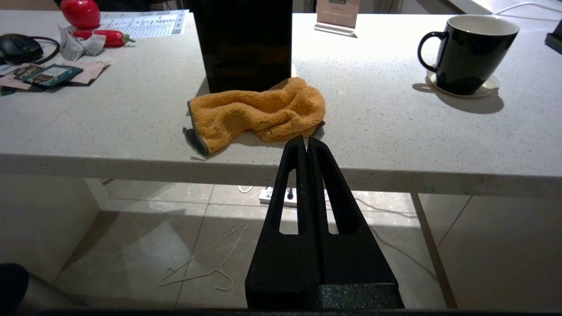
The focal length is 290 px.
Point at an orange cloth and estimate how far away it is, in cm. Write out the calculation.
Position in the image: (257, 114)
Endpoints: (193, 127), (324, 102)
Apparent span = √((324 - 193)² + (127 - 102)²) = 133 px
Actual span ≈ 17.0 cm
Depth = focal length × actual span / apparent span = 290 × 17.0 / 133 = 37.1 cm
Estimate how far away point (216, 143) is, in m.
0.343
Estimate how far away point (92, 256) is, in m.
1.339
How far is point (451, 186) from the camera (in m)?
0.342
